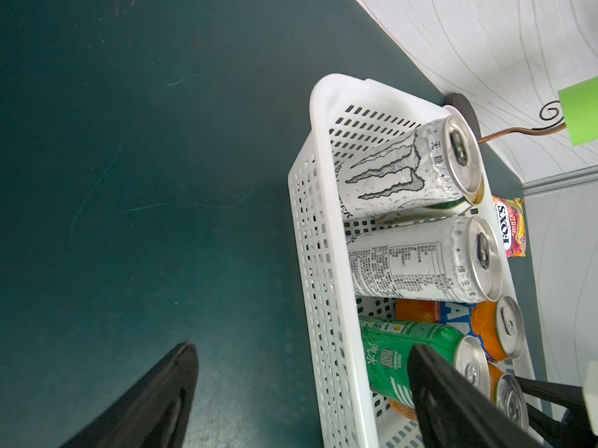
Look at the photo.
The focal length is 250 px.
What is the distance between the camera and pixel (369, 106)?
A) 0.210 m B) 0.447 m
A

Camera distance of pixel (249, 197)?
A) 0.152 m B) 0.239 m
B

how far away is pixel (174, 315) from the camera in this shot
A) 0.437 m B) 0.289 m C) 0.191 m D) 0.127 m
C

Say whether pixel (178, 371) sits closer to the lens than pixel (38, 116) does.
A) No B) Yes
B

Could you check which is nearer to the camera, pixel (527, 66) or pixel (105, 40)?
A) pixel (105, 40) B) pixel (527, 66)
A

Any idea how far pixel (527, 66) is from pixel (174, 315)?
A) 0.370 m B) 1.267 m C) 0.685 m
C

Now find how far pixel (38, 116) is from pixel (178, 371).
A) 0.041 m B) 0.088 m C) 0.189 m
C

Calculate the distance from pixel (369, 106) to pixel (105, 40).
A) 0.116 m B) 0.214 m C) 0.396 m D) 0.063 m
B

